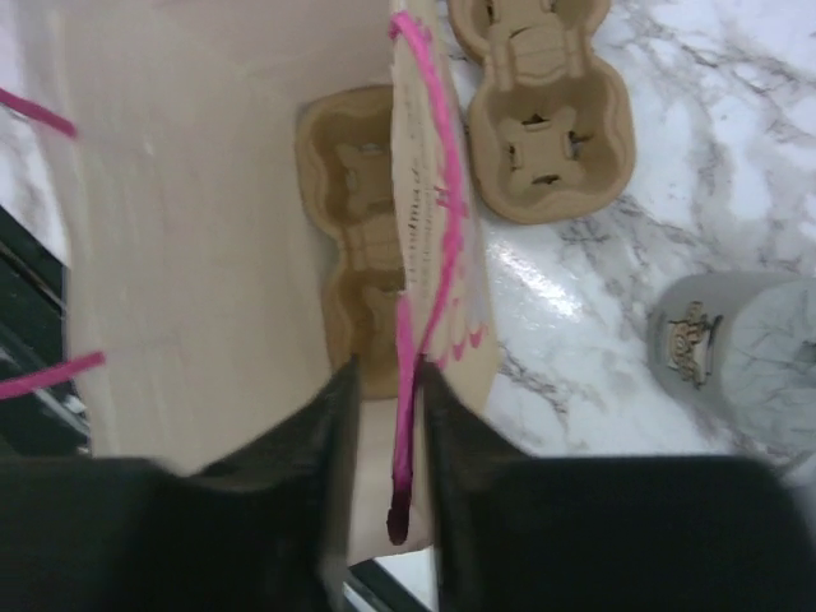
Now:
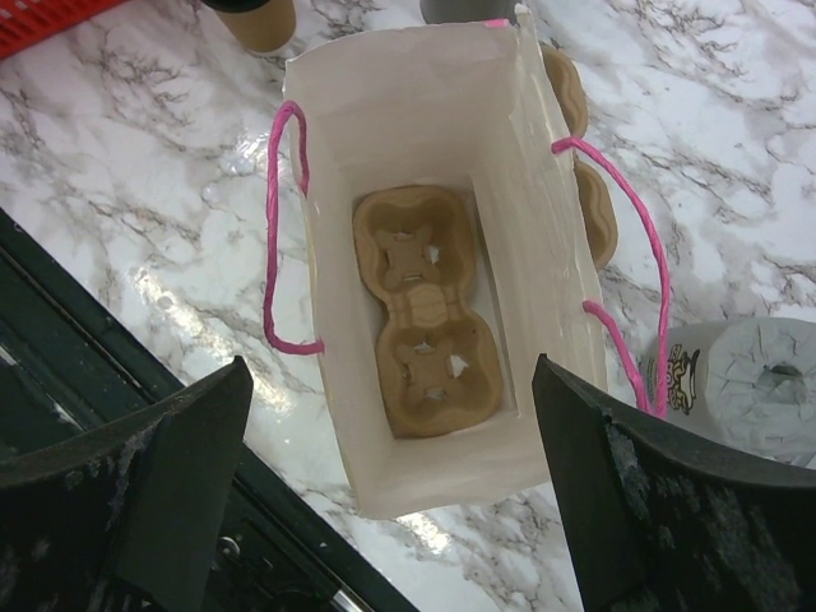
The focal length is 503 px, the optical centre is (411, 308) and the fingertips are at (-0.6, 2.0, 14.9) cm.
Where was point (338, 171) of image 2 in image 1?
[248, 77]
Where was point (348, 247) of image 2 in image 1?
[274, 179]
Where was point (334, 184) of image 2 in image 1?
[245, 95]
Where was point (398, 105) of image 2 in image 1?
out of view
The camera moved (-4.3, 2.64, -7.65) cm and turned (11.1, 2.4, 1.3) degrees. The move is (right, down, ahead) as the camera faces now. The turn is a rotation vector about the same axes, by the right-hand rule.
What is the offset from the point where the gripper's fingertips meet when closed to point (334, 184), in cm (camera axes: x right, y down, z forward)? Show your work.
Same point in image 1: (245, 95)
Lens distortion: small
Corrected for the turn = (245, 95) rotated by (-11.1, -2.4, -1.3) degrees = (228, 204)
Disparity in x = 228 − 334 = -106 px
Pixels from centre = 228 − 411 = -183 px
Depth = (focal length × move right − pixels from centre × move ahead) ÷ disparity = (503 × (-4.3) − (-183) × (-7.65)) ÷ (-106) = (-2162.9 − 1399.95) ÷ (-106) = -3562.85 ÷ (-106) = 33.6 cm
Right of the camera = (x − centre x) × depth ÷ focal length = (334 − 411) × 33.6 ÷ 503 = -5.1 cm
Down from the camera = (y − centre y) × depth ÷ focal length = (184 − 308) × 33.6 ÷ 503 = -8.3 cm
Offset = (right, down, depth) − fingertips = (-5.1, -8.3, 33.6) − (-0.6, 2.0, 14.9) = (-4.5, -10.3, 18.7) cm
Between the fingers? no
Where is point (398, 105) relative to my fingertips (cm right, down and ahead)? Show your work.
Same point in image 1: out of view, so can't triangulate
Depth ≈ 29.8 cm
Right of the camera = (x − centre x) × depth ÷ focal length = (398 − 411) × 29.8 ÷ 503 = -0.8 cm
Down from the camera = (y − centre y) × depth ÷ focal length = (105 − 308) × 29.8 ÷ 503 = -12.0 cm
Offset = (right, down, depth) − fingertips = (-0.8, -12.0, 29.8) − (-0.6, 2.0, 14.9) = (-0.2, -14.0, 14.9) cm
Between the fingers? no
